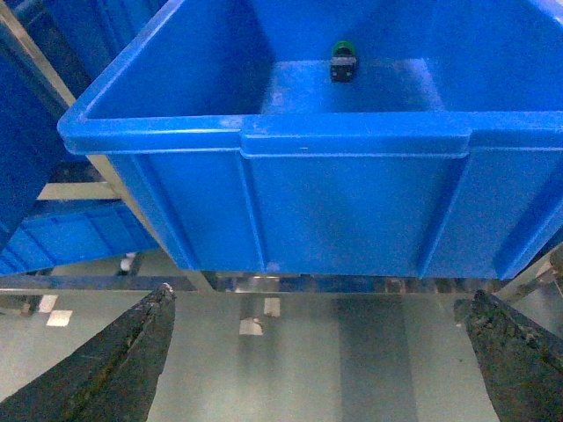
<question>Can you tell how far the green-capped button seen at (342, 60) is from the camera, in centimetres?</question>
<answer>56.1</answer>
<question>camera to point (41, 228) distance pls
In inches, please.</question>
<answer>30.5</answer>
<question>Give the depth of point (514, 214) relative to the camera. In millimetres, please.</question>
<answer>239</answer>
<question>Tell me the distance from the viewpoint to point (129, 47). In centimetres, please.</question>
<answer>29.1</answer>
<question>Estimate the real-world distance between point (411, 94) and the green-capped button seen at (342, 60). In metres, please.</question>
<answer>0.122</answer>
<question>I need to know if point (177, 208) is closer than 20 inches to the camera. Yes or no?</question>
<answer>yes</answer>
